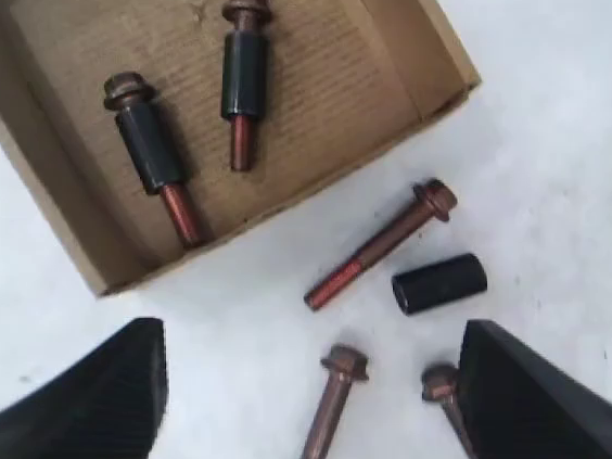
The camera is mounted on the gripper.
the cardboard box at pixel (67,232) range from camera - 17.9 cm.
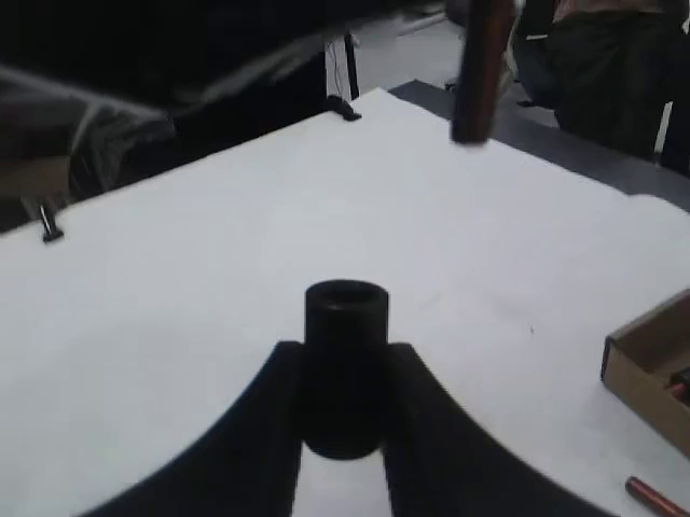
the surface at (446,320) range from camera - 40.9 cm.
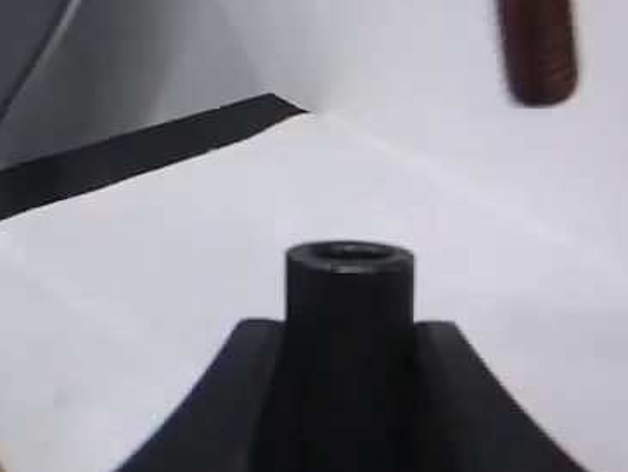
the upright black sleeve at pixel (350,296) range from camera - 10.6 cm.
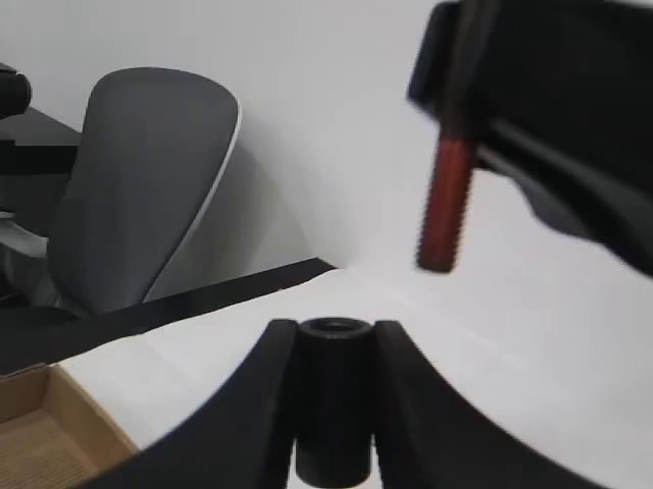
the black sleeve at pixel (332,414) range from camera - 10.3 cm.
